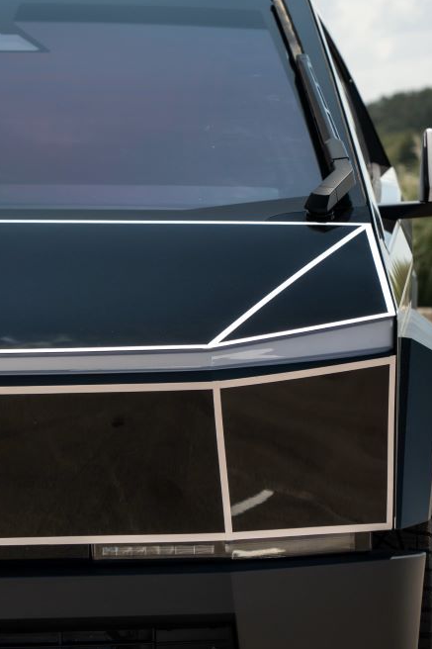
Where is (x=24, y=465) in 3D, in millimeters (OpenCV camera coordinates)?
(-318, 232, 2474)

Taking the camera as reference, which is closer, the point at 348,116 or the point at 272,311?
the point at 272,311

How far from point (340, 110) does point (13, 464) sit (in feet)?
4.25

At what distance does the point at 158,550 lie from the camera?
8.17 ft

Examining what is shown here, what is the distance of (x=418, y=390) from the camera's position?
2606 mm

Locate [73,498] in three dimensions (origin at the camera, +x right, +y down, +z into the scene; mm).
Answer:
(-236, 287, 2478)

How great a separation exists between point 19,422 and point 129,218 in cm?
58

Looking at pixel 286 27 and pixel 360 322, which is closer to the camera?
pixel 360 322

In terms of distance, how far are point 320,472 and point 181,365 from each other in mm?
294

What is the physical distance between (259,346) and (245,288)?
0.17 metres

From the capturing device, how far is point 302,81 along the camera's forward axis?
334cm

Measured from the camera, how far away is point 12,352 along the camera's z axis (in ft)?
8.11

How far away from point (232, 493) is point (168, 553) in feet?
0.50

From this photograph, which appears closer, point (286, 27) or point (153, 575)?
point (153, 575)

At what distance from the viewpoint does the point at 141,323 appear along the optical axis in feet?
8.28

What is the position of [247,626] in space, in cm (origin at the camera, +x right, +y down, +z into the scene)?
(5, 50, 247)

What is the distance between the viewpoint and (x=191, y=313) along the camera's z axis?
2.54 metres

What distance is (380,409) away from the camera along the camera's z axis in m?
2.50

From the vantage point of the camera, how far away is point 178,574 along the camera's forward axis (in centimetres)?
245

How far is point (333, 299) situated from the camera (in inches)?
102

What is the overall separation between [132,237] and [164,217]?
0.47ft
